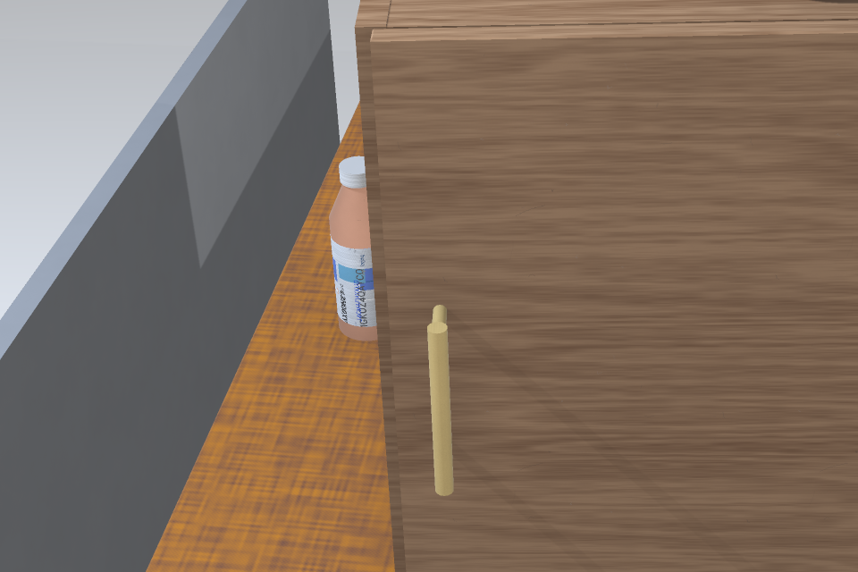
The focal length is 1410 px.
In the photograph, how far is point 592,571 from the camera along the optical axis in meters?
0.895

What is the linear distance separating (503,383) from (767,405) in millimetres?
153

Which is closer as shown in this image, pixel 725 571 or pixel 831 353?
pixel 831 353

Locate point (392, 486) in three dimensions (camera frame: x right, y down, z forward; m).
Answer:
(-0.023, 0.126, 0.882)

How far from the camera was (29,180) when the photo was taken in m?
3.010

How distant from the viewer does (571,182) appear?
2.417 ft

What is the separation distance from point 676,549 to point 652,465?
0.072m

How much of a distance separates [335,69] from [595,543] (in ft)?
8.661

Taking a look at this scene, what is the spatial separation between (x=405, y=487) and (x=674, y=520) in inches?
6.58

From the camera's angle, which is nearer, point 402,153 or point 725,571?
point 402,153

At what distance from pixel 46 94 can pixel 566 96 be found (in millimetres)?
2847

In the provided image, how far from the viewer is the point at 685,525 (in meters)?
0.869

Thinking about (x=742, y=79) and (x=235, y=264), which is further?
(x=235, y=264)

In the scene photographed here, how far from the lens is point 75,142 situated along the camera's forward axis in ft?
10.327

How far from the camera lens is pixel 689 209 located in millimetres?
743

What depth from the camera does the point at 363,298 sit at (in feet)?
3.878

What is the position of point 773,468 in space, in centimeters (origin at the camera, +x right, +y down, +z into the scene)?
(20.6, 10.9, 84.1)

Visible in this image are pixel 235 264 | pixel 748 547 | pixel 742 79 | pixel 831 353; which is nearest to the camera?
pixel 742 79

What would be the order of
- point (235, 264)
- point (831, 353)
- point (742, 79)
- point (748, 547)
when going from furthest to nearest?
point (235, 264), point (748, 547), point (831, 353), point (742, 79)

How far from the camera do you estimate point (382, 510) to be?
3.385 ft

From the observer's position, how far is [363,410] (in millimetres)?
1129

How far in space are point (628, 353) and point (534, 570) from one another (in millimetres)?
180

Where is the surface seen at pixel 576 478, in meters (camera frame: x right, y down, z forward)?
(0.089, 0.117, 0.852)
